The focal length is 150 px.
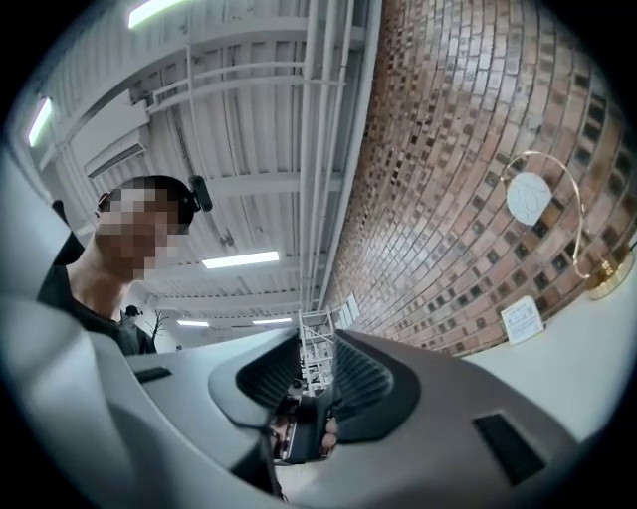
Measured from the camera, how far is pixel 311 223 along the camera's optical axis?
2.026 m

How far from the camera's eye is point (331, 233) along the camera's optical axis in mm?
2593

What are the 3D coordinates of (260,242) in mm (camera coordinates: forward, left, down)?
(2534, 1007, -232)

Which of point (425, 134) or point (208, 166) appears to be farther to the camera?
point (208, 166)

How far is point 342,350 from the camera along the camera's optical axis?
9.2 centimetres

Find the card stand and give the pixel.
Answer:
(522,320)

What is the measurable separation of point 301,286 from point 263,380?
3.163 metres

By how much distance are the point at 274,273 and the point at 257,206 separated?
66.24 inches

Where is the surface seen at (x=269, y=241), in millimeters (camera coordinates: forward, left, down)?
(2564, 851, -250)

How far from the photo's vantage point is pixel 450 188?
49.6cm

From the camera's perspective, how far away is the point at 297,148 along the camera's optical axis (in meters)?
1.586

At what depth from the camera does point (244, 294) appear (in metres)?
3.694

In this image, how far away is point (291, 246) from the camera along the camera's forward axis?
2.762m

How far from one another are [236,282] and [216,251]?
3.495 feet

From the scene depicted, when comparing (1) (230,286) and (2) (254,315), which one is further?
(2) (254,315)

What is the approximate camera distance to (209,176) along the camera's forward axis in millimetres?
1562

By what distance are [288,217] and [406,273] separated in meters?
1.894

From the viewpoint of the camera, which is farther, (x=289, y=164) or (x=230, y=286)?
(x=230, y=286)
